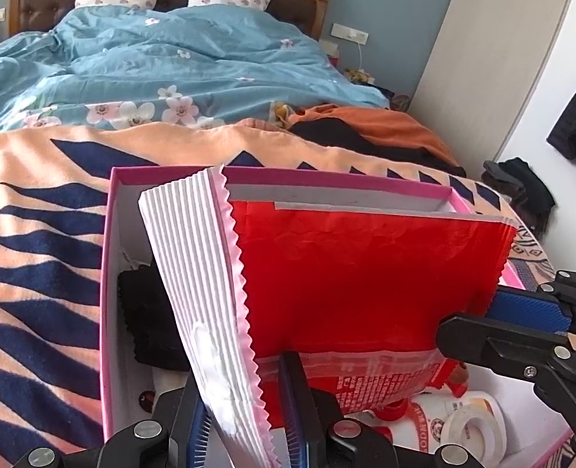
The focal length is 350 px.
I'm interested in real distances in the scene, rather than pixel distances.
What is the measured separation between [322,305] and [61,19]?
2.027 meters

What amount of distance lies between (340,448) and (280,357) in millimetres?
43

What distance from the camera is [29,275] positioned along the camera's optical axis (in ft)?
0.770

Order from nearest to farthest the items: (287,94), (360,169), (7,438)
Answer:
(7,438)
(360,169)
(287,94)

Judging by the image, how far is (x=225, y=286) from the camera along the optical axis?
0.226 feet

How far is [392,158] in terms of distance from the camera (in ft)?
2.199

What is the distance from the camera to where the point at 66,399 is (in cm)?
17.8

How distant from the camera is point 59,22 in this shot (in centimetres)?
131.5

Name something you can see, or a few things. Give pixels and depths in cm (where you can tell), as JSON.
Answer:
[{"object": "bed", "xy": [161, 63], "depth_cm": 94.9}, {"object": "open pink-rimmed box", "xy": [109, 270]}, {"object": "red plastic bag", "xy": [362, 282], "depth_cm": 11.3}]

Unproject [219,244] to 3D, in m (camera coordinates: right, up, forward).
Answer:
(-0.014, -0.002, 0.069)

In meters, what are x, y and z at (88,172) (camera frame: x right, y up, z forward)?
(-0.222, 0.075, 0.351)

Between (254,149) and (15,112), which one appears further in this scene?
(15,112)

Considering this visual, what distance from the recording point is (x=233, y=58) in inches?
49.36

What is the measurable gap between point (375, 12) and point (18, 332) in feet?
7.658

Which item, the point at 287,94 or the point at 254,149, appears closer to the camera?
the point at 254,149

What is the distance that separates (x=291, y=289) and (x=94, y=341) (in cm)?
18.8

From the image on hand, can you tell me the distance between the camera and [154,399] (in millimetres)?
186

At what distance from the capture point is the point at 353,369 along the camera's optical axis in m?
0.127
